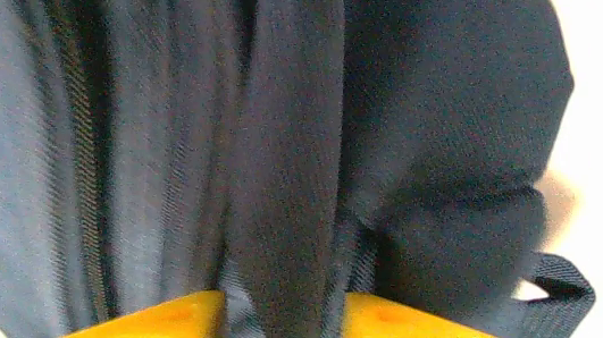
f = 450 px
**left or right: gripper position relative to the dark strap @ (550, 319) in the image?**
left

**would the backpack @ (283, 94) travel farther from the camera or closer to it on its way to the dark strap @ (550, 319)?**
farther

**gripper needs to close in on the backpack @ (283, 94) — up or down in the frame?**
up

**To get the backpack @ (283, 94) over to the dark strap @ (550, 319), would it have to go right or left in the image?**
right

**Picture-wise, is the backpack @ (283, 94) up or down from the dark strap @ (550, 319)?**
up

